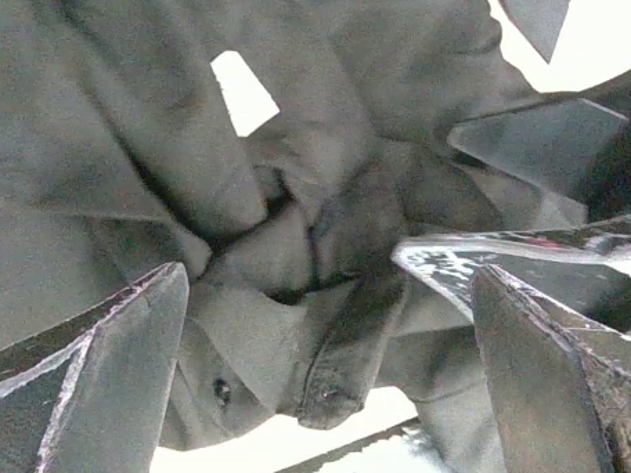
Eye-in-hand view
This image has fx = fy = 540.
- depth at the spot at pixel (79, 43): 18.1 centimetres
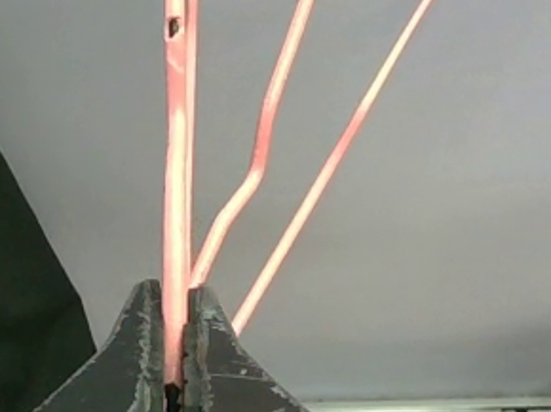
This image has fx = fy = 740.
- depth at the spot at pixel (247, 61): 49.1 centimetres
